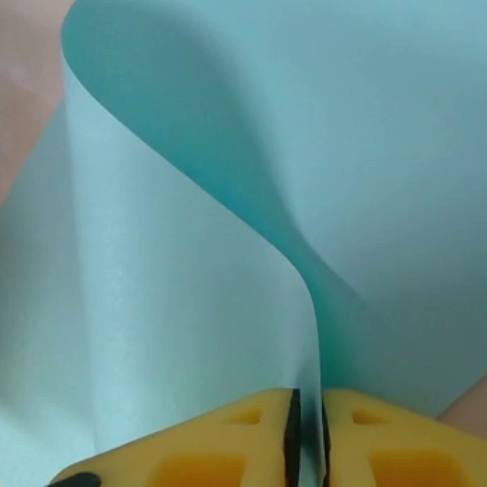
> Up-down offset from the TCP line to the teal paper located at column 384, row 92, per the wrist camera in centimetres? Roughly is fine. Tell me briefly.
About 5 centimetres up.
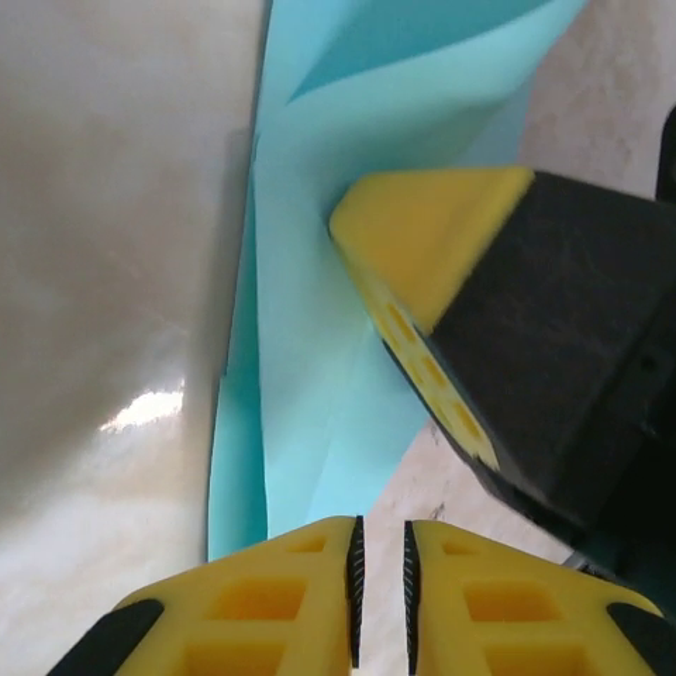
> Up-down offset from the TCP line to the paper located at column 376, row 85, per the wrist camera in centimetres? Roughly is fine. Tell me briefly.
About 7 centimetres up.
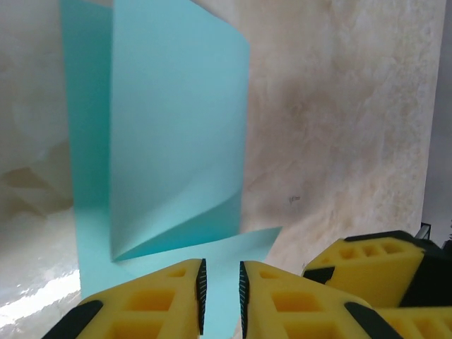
> Up-down offset from the TCP line to the teal paper located at column 187, row 166, per the wrist camera in centimetres? Roughly is fine. Tell me briefly.
About 1 centimetre up.
